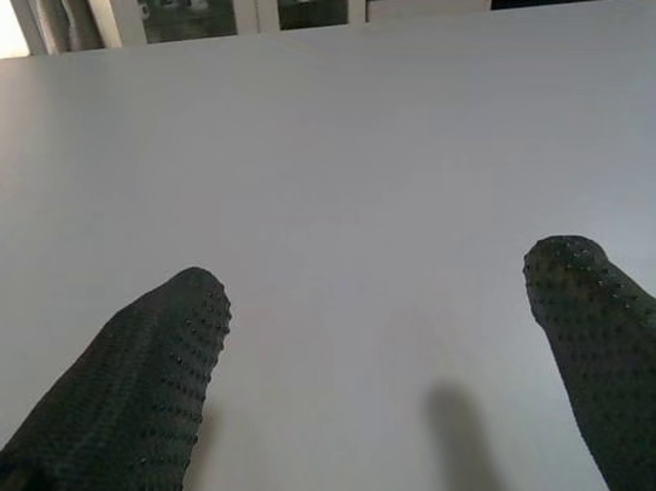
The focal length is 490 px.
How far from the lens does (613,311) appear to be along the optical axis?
73 mm

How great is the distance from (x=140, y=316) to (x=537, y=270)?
0.07 metres

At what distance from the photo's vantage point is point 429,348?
0.16 m

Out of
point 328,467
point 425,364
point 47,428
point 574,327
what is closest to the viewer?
point 47,428

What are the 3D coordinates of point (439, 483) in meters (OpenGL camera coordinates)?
(0.028, -0.060, -0.122)

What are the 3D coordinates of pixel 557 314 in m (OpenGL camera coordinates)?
(0.043, -0.013, -0.090)

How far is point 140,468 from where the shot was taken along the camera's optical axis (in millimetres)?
63

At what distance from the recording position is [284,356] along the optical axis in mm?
159

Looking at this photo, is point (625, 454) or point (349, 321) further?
point (349, 321)

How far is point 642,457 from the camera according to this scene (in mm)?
65

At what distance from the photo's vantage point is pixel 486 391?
5.74 inches

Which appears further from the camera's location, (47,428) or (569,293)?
(569,293)

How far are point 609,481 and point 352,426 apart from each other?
75 mm

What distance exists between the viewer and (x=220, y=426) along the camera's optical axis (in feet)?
0.45

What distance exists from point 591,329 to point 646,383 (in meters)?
0.01

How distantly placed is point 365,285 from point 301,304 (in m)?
0.03

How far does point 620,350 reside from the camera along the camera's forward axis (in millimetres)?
71

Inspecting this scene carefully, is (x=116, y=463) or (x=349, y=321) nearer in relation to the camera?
(x=116, y=463)

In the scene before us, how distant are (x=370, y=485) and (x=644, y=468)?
0.07 meters

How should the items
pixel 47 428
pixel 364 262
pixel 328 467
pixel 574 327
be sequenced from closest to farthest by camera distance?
pixel 47 428 < pixel 574 327 < pixel 328 467 < pixel 364 262

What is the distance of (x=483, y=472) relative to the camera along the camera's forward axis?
124 millimetres

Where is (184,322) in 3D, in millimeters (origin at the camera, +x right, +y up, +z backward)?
(-23, -12, -80)
